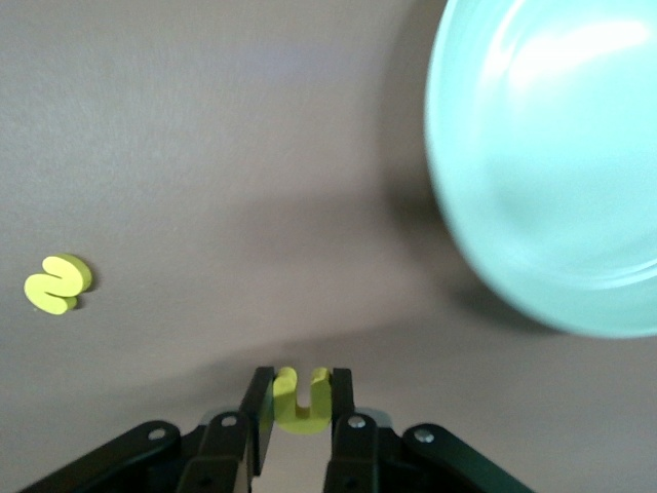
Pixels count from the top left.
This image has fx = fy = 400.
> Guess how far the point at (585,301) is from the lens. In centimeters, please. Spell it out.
Eighteen centimetres.
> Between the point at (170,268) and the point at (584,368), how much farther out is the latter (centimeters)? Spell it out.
Three centimetres.
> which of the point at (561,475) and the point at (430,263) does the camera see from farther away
The point at (561,475).
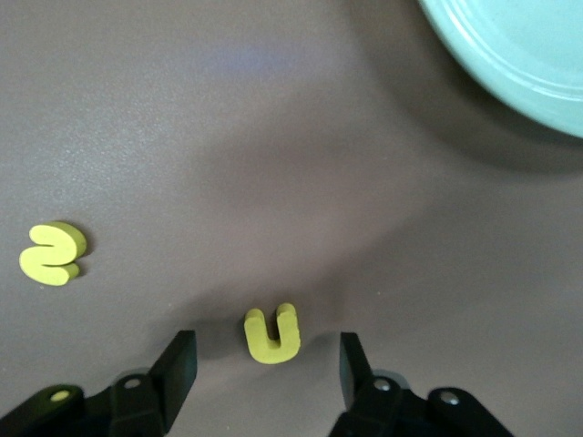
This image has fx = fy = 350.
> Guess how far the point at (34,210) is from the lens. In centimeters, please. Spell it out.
Fourteen centimetres.
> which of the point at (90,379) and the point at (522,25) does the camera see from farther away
The point at (90,379).
